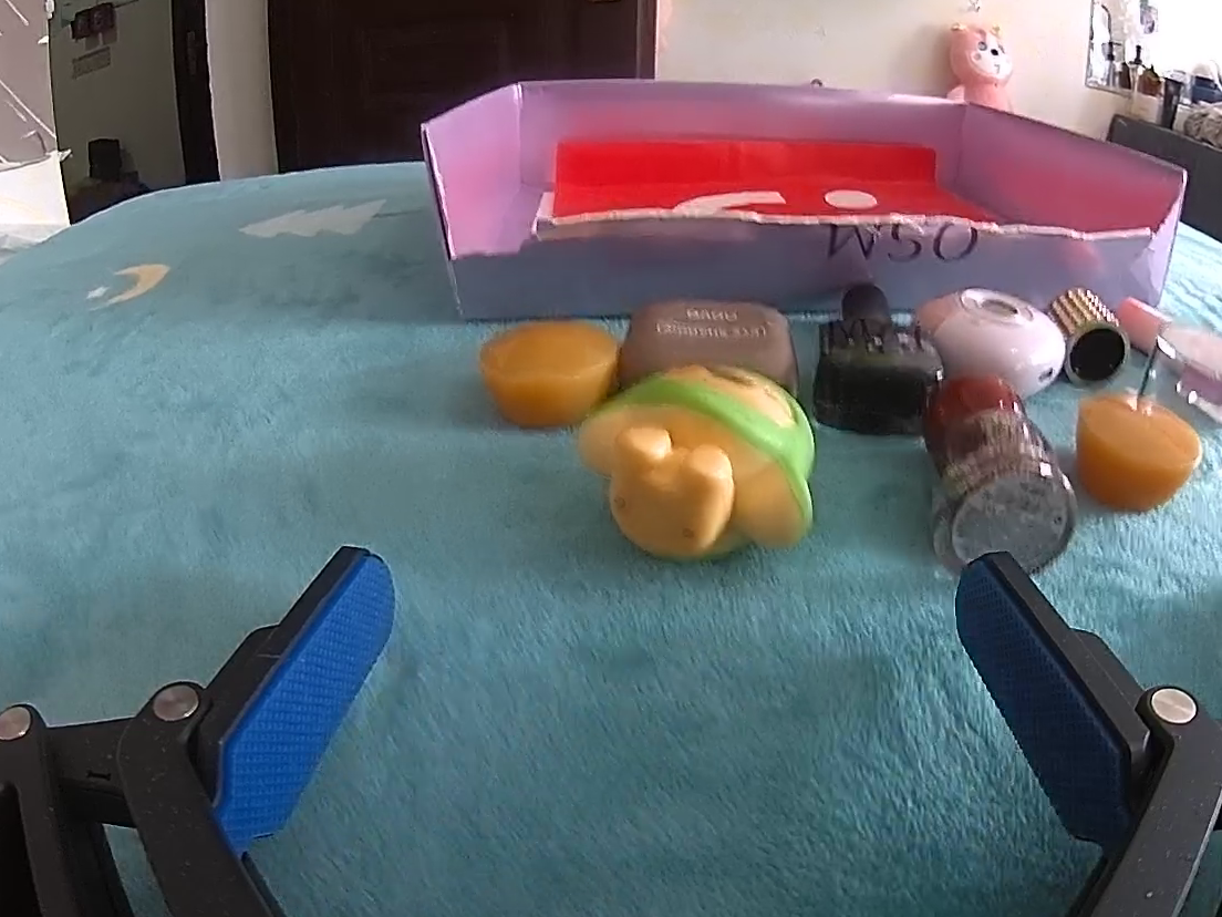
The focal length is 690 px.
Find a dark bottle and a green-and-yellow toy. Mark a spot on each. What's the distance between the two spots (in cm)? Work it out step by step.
Dark bottle: pixel (877, 377), depth ≈ 16.7 cm
Green-and-yellow toy: pixel (705, 456), depth ≈ 11.5 cm
Gap across the image ≈ 4.8 cm
Depth gap = 16.7 - 11.5 = 5.2 cm
Straight-line distance = sqrt(gap across the image^2 + depth gap^2) = sqrt(4.8^2 + 5.2^2) = 7.1 cm
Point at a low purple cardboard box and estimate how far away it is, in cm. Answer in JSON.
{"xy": [1086, 212], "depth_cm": 31.0}
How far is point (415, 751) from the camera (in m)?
0.089
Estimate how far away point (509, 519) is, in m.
0.142
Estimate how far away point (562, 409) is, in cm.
17.2
